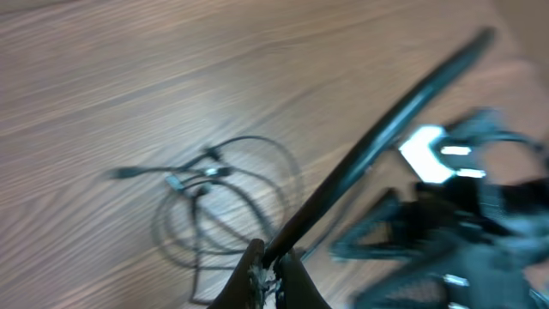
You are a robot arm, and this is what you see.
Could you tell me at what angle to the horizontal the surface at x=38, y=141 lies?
approximately 0°
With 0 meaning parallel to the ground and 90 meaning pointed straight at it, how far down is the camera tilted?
approximately 68°
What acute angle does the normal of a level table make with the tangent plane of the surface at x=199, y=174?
approximately 90°
